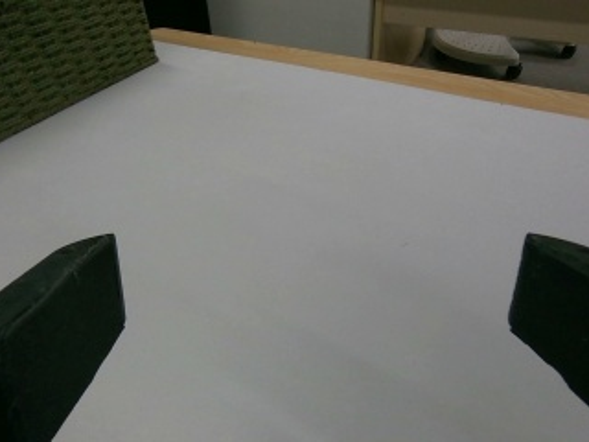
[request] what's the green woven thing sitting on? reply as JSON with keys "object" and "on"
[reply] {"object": "green woven item", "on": "white tabletop"}
[request] What depth would a depth sensor at the camera report for the basket wall @ (0, 63) (cm)?
[reply] 38.2 cm.
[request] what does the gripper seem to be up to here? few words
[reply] hovering open, holding nothing
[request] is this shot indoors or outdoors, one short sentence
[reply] It's indoors, with furniture visible in the background.
[request] distance camera the surface at (76, 56)
Report lengths in cm.
[reply] 44.1 cm.
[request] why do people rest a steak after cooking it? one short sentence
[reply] Resting helps the meat hold on to its juices when it's cut.
